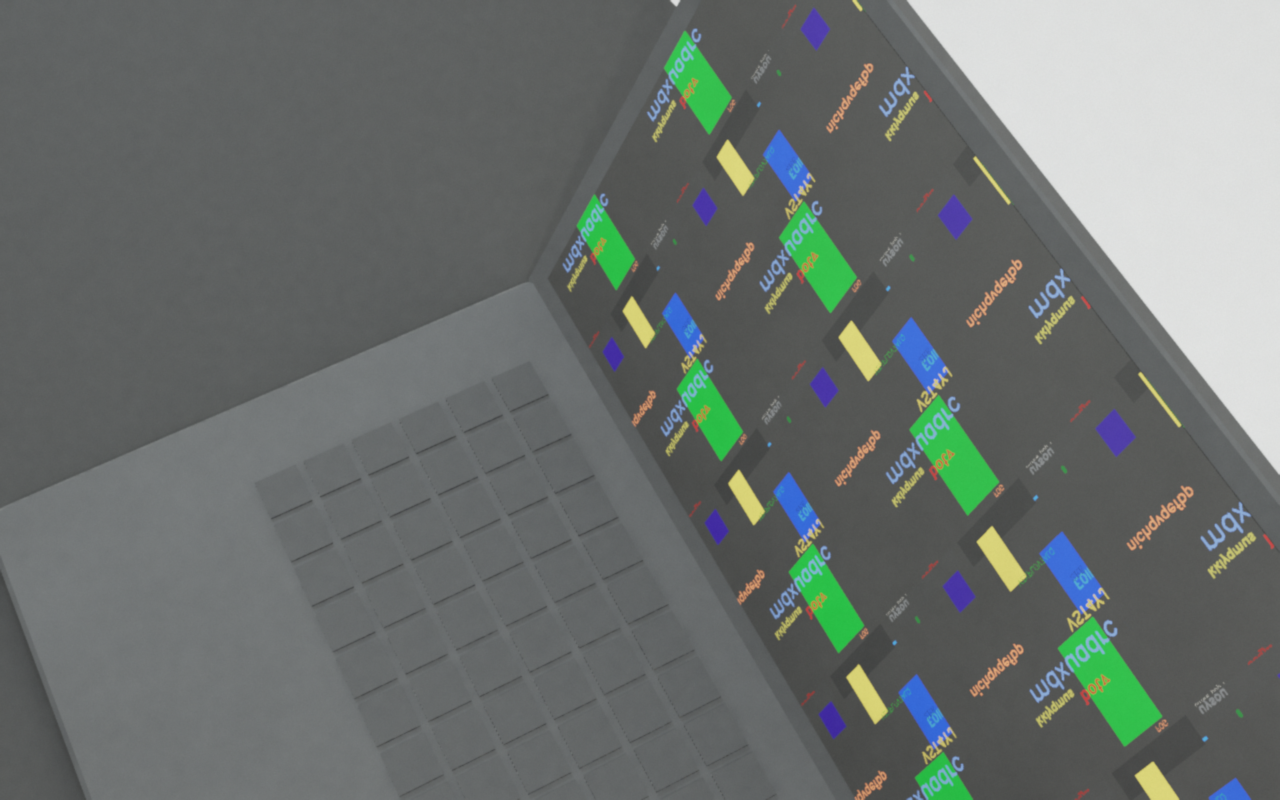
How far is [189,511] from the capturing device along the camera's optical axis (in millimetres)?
616

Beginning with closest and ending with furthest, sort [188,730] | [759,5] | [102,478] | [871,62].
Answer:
[871,62], [759,5], [188,730], [102,478]

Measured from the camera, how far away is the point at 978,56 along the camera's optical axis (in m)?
1.538

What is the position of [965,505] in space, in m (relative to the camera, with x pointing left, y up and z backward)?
(-0.095, -0.031, -0.501)

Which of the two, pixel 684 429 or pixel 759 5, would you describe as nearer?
pixel 759 5

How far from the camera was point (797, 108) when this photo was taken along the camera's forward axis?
0.533 metres

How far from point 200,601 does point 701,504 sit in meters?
0.179

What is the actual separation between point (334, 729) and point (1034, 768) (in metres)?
0.232

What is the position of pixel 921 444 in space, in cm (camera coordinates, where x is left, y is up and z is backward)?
(-8.4, -1.3, -51.2)

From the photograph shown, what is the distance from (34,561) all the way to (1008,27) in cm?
116.6

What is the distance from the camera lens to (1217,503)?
43.3 cm

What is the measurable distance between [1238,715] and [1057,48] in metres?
1.197

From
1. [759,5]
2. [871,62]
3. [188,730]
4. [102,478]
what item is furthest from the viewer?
[102,478]

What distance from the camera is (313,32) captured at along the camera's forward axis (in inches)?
29.14

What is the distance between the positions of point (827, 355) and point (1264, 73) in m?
1.146

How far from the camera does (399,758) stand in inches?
22.49

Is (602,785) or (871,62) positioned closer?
(871,62)

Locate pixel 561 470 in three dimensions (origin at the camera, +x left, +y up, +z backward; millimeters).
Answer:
(29, -26, -624)

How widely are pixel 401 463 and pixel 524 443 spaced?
46mm

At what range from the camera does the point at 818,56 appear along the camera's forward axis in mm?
522

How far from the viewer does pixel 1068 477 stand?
0.470 meters

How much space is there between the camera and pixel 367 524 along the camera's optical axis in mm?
613
